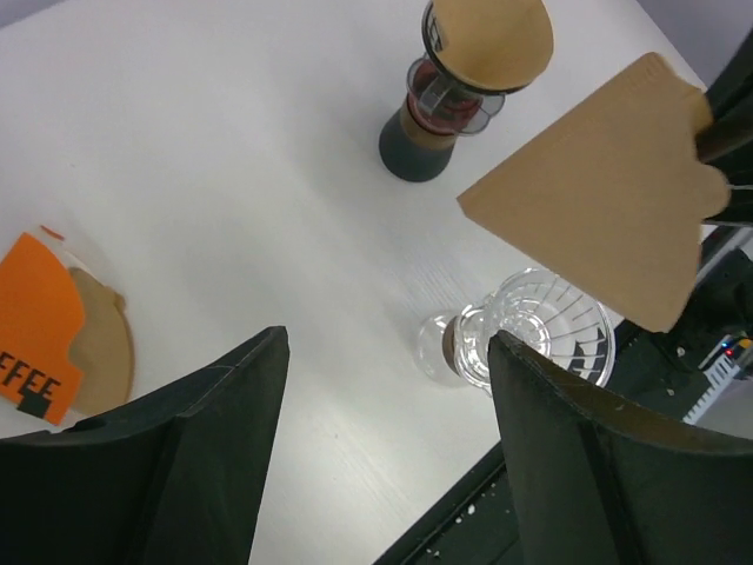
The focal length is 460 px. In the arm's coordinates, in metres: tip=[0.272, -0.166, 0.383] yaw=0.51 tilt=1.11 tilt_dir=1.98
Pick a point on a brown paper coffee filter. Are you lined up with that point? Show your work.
Brown paper coffee filter: pixel (605, 199)
Where the gripper would land if lowered vertically: (324, 377)
Offset right in the picture: about 0.095 m
Offset up in the picture: about 0.061 m
Picture right, in the arm's axes = (cos(yaw), sin(yaw)) = (cos(0.51), sin(0.51)) = (0.873, 0.488)
Picture up, in the arm's axes = (-sin(yaw), cos(yaw)) = (-0.488, 0.873)
Move = offset right * picture right + offset up * picture up = 0.095 * (0.873, 0.488) + 0.061 * (-0.488, 0.873) = (0.053, 0.100) m
Target = tip + move = (0.272, -0.166) + (0.053, 0.100) = (0.325, -0.066) m
Length of the move = sqrt(0.053^2 + 0.100^2) = 0.113 m
Lined up (within 0.02 m)? 0.113 >= 0.02, so no
